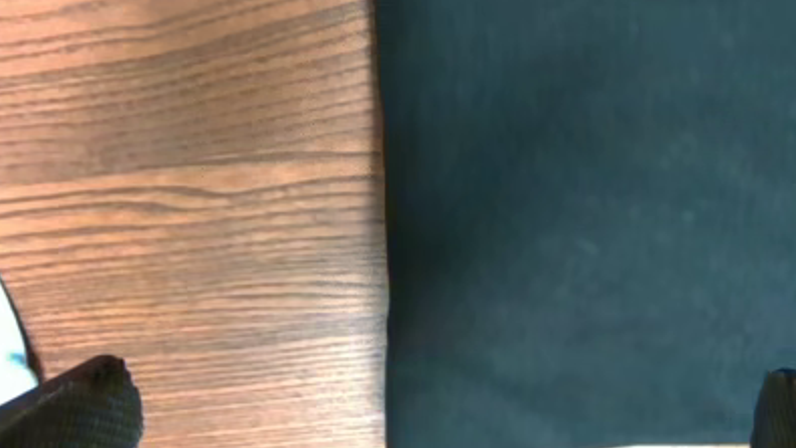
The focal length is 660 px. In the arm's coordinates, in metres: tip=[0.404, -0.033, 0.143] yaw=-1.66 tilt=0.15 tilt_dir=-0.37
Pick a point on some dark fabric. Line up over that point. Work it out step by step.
Dark fabric: at (738, 148)
Spot straight below the gripper: (428, 129)
Error right in the image ≈ 0.117 m
Error up in the image ≈ -0.009 m
Image right, in the arm's axes = (cos(yaw), sin(yaw)) = (cos(-1.66), sin(-1.66)) = (-0.089, -0.996)
Image up, in the arm's axes = (-sin(yaw), cos(yaw)) = (0.996, -0.089)
Move = error right · image right + error up · image up = 0.117 · (-0.089, -0.996) + (-0.009) · (0.996, -0.089) = (-0.019, -0.116) m
New position = tip + move = (0.404, -0.033) + (-0.019, -0.116) = (0.385, -0.149) m
Distance to move = √((-0.019)² + (-0.116)²) = 0.118 m
Lined up before the move (within 0.02 m)? 0.118 ≥ 0.02, so no
